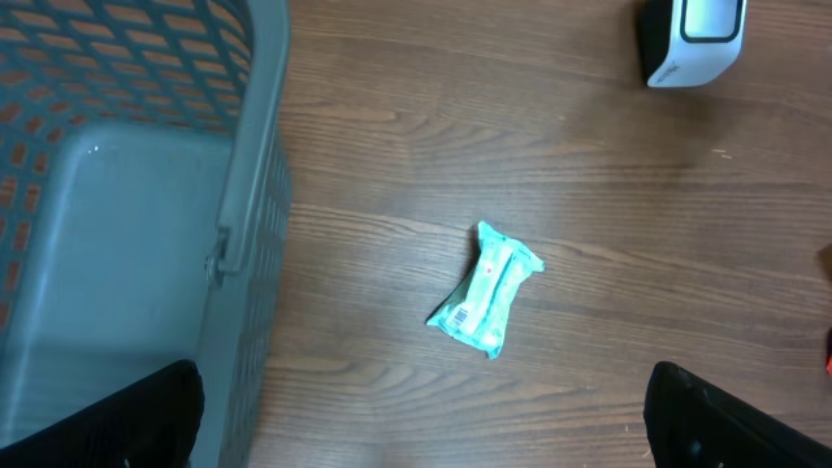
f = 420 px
**How far forward is the teal packet, measured from the fingertips along where the gripper points? Measure in inches. Digits only.**
11.4

**gripper has to go right for the teal packet?**
Yes.

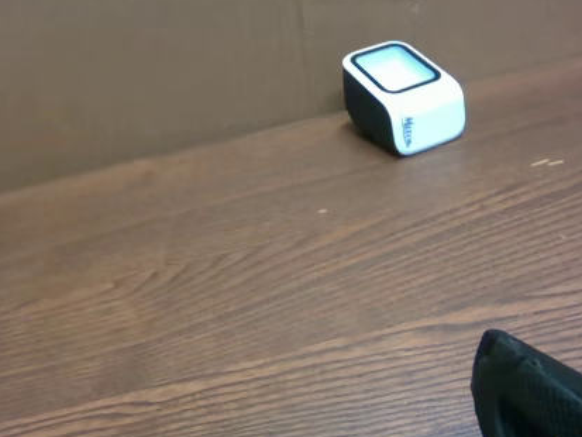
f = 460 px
**How far forward is the white barcode scanner, measured from the fingertips along where the gripper points? Measure in inches. Digits only.**
15.6

**gripper has to go right for the white barcode scanner?**
Yes.

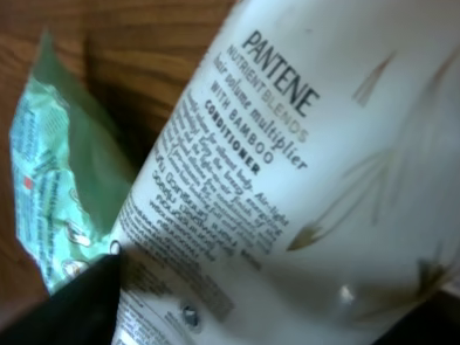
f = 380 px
**How far forward is the teal packet, measured from the fingertips along where the gripper points? Measure in inches. Digits only.**
1.1

**gripper has to go right for the teal packet?**
No.

